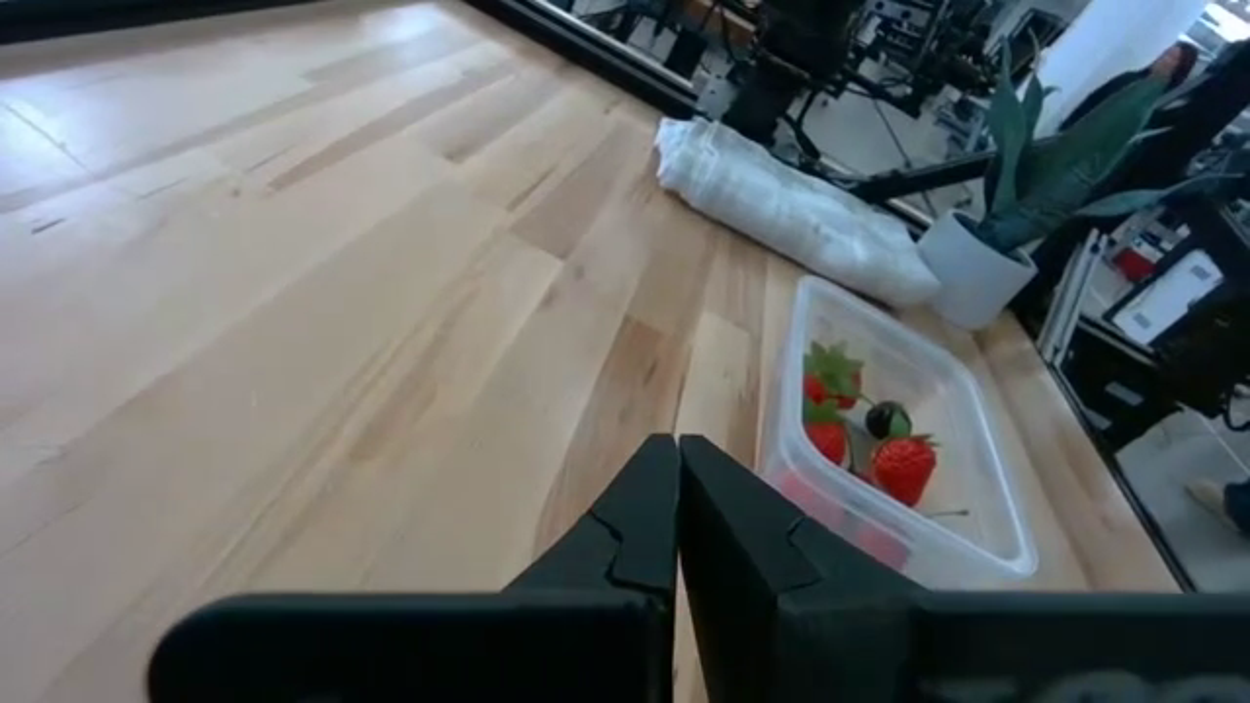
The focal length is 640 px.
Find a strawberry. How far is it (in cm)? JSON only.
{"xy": [905, 459], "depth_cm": 32.9}
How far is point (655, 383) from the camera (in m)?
0.327
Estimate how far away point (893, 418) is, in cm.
35.5
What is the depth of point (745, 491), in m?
0.082
